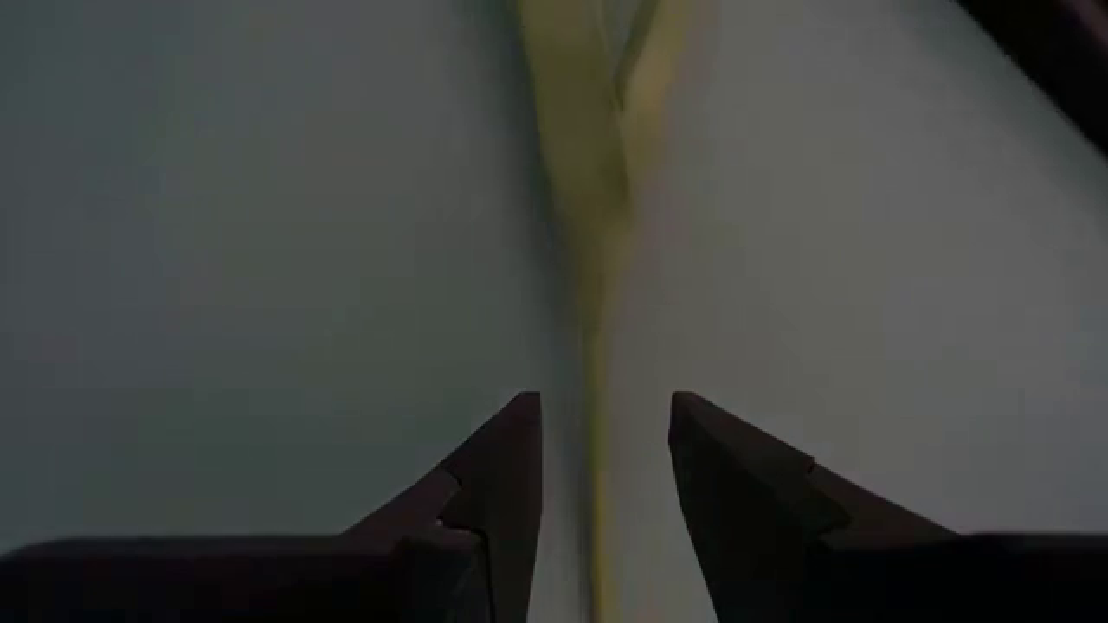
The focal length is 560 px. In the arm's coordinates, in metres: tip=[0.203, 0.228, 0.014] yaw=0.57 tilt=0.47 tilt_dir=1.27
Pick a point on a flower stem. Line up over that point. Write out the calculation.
Flower stem: at (598, 329)
Going straight down, the gripper lands at: (572, 397)
Offset right in the image ~ 0.006 m
Offset up in the image ~ 0.015 m
Image right, in the arm's axes = (cos(yaw), sin(yaw)) = (cos(0.57), sin(0.57)) = (0.842, 0.540)
Image up, in the arm's axes = (-sin(yaw), cos(yaw)) = (-0.540, 0.842)
Move = offset right * image right + offset up * image up = 0.006 * (0.842, 0.540) + 0.015 * (-0.540, 0.842) = (-0.003, 0.016) m
Goal = tip + move = (0.203, 0.228) + (-0.003, 0.016) = (0.200, 0.244) m
Length of the move = sqrt((-0.003)**2 + 0.016**2) = 0.016 m
Lined up already (within 0.02 m)? 0.016 < 0.02, so yes
